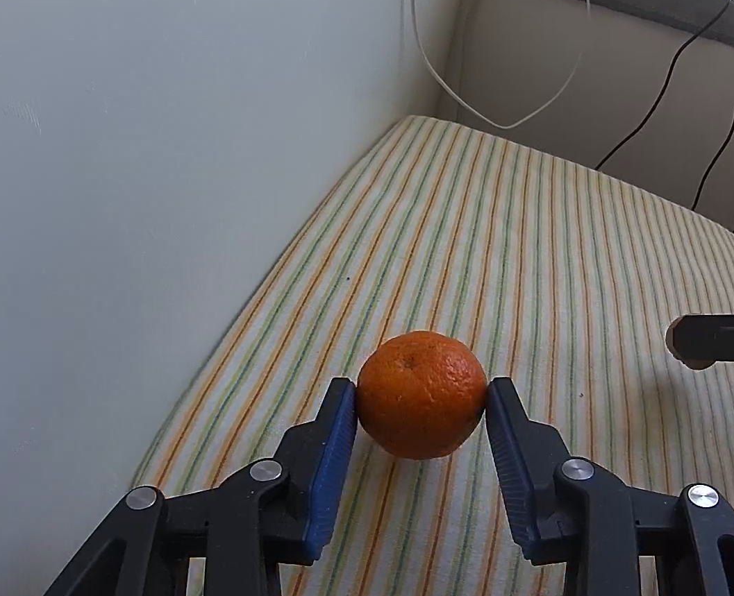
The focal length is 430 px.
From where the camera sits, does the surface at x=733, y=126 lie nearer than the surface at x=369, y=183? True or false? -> false
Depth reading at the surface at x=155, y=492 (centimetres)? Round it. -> 7 cm
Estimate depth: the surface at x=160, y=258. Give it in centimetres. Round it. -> 11 cm
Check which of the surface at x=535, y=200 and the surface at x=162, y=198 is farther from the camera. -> the surface at x=535, y=200
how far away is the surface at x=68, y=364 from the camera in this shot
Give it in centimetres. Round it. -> 9 cm
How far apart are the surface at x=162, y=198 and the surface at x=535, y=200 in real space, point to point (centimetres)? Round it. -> 21 cm
